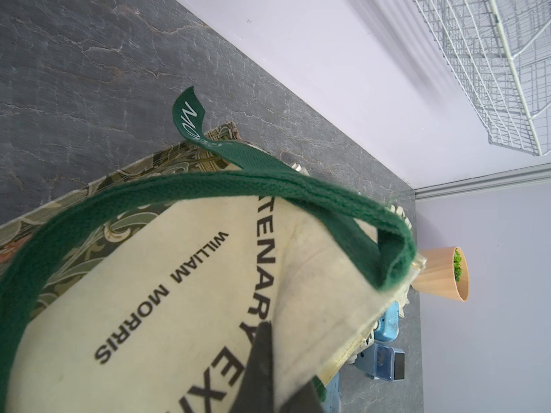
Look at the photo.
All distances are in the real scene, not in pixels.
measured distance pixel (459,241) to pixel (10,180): 39.3 in.
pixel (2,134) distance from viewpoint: 8.3 in.
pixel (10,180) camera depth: 8.3 in.
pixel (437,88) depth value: 18.0 in.
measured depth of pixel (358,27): 14.4 in.
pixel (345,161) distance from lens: 22.5 in.
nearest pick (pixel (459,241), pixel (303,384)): Pixel (303,384).
